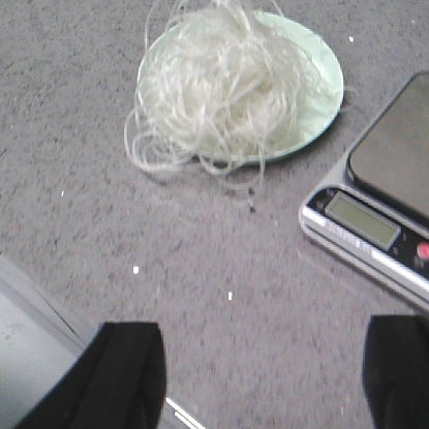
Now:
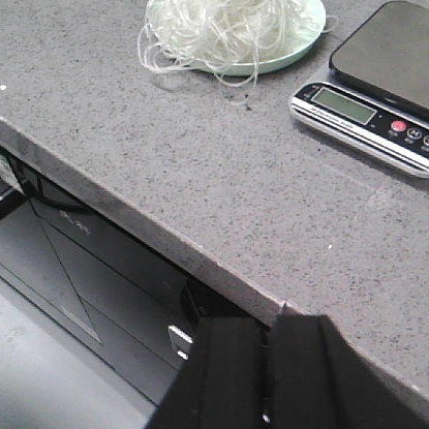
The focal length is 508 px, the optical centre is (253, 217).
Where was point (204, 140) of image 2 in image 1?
[201, 255]
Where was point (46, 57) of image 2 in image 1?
[20, 134]
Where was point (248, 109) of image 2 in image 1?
[252, 210]
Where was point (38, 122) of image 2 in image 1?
[11, 229]
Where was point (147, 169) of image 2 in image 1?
[135, 296]
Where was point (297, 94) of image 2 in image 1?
[308, 203]
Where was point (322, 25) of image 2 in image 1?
[338, 99]
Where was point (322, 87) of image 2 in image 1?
[337, 193]
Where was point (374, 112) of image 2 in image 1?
[398, 230]
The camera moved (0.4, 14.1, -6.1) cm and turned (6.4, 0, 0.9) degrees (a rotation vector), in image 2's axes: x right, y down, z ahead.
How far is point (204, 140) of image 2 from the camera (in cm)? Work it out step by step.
Same point in image 1: (201, 255)
Lens distortion: small
Without the rotation = (201, 255) rotated by (-6.4, 0, -0.9) degrees = (201, 314)
Shift in y = 314 - 140 = 174 px
Pixels from centre = 314 - 217 = 97 px
Depth = (focal length * move down - pixels from centre * move ahead) / shift = (508 * 14.1 - 97 * (-6.1)) / 174 = (7162.8 - (-591.7)) / 174 = 7754.5 / 174 = 44.6 cm
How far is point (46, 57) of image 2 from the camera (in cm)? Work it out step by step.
Same point in image 1: (20, 134)
Lens distortion: small
Without the rotation = (20, 134) rotated by (-6.4, 0, -0.9) degrees = (22, 195)
Shift in y = 195 - 57 = 138 px
Pixels from centre = 195 - 217 = -22 px
Depth = (focal length * move down - pixels from centre * move ahead) / shift = (508 * 14.1 - (-22) * (-6.1)) / 138 = (7162.8 - 134.2) / 138 = 7028.6 / 138 = 50.9 cm
